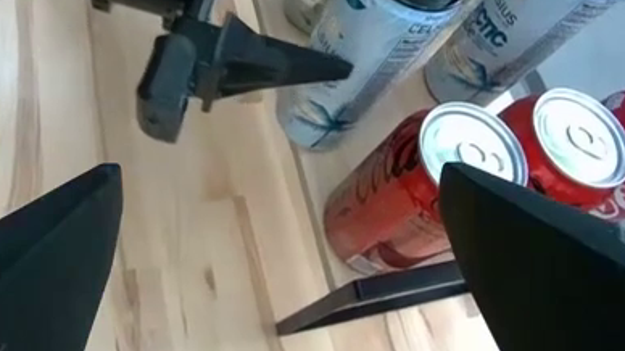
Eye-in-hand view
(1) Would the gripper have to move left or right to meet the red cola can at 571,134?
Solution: right
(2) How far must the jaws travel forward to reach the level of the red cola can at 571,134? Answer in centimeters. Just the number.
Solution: 14.1
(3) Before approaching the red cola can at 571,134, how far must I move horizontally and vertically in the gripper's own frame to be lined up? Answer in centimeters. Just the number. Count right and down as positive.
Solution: [15.2, 5.1]
